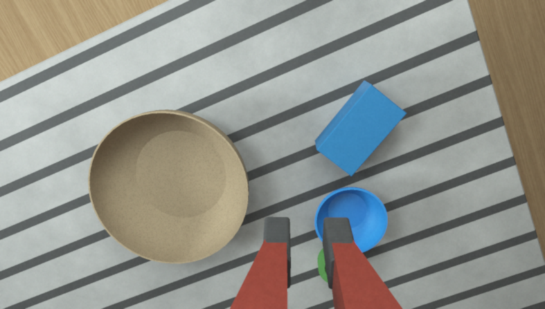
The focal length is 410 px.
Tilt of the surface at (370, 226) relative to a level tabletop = 57 deg
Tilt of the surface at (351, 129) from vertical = 90 deg
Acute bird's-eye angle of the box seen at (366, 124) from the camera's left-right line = 53 deg
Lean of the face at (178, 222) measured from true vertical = 55 deg
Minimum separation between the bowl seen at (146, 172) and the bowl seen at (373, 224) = 7.7 centimeters
